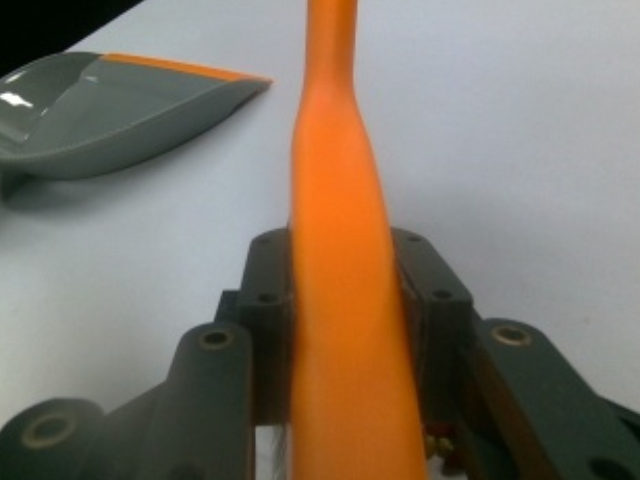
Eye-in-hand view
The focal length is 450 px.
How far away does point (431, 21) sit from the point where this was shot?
About 29.6 centimetres
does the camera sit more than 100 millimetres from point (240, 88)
Yes
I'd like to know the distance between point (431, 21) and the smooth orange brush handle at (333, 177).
About 24.3 centimetres
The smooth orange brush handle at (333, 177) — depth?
About 10.1 centimetres
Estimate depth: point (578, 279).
About 15.4 centimetres
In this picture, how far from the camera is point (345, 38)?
About 12.0 centimetres
